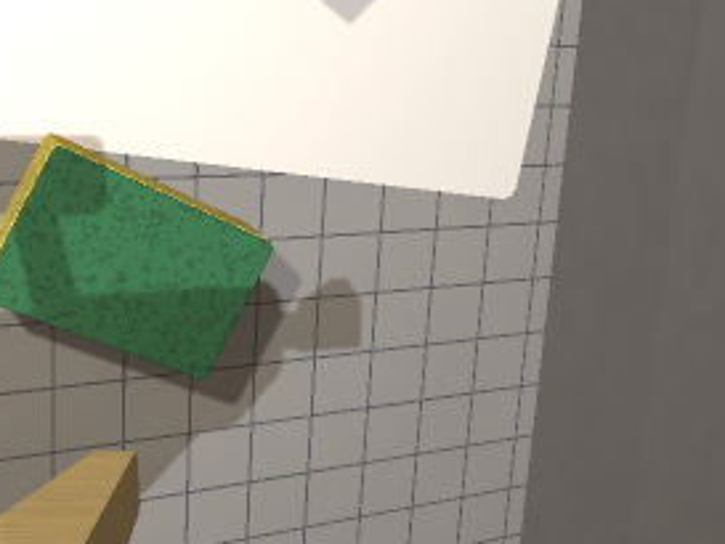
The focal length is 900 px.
depth from camera for the sponge at 120,258
398 mm.

How far are the gripper fingertips from the surface at 237,19?
314 mm.

Which way is the sponge at 120,258 from the fingertips, left or right, and how far?
119 mm to the left.

Tell me how far the end effector's fingertips are from the surface at 94,165.
267 mm.

